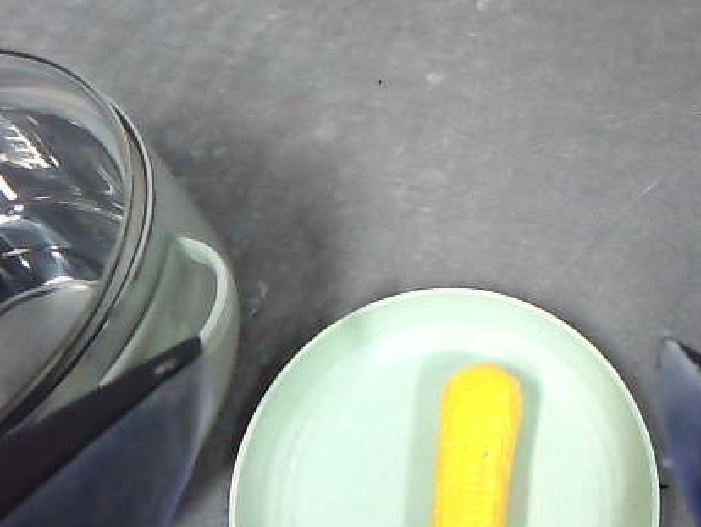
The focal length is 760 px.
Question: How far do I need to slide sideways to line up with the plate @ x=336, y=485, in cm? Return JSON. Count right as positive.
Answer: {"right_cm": -4.8}

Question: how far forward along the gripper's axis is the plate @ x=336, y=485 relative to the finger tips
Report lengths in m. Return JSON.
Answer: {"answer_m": 0.192}

